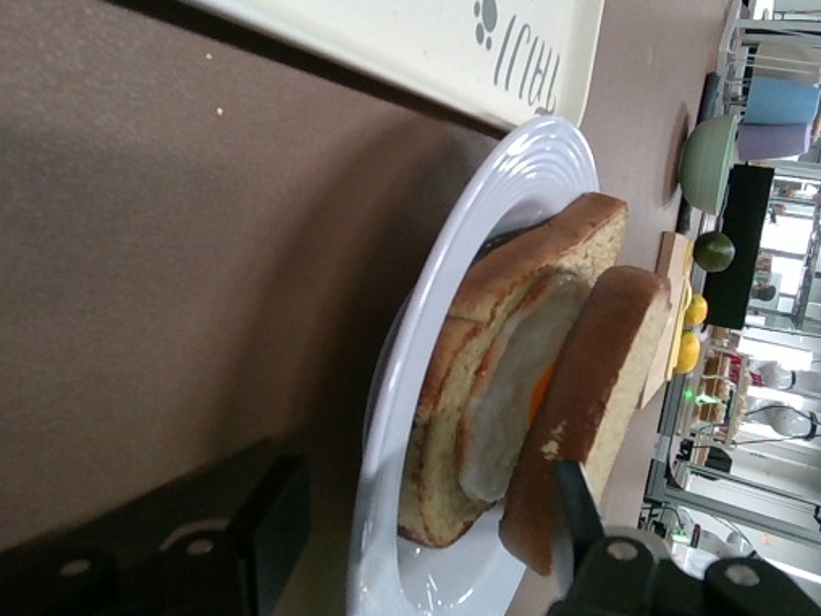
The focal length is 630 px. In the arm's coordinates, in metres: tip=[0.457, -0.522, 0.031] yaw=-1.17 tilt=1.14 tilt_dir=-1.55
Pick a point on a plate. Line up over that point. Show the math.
Plate: at (419, 597)
Where the gripper would land: (399, 498)
Error right in the picture ≈ 0.022 m
Error up in the picture ≈ -0.071 m
Picture right, in the arm's axes = (cos(yaw), sin(yaw)) = (cos(-1.17), sin(-1.17)) = (0.390, -0.921)
Picture up, in the arm's axes = (-sin(yaw), cos(yaw)) = (0.921, 0.390)
Move = error right × picture right + error up × picture up = 0.022 × (0.390, -0.921) + (-0.071) × (0.921, 0.390) = (-0.057, -0.048) m
New position = tip + move = (0.457, -0.522) + (-0.057, -0.048) = (0.400, -0.570) m
Distance to move = √((-0.057)² + (-0.048)²) = 0.075 m
Lined up before the move (within 0.02 m)? 0.075 ≥ 0.02, so no
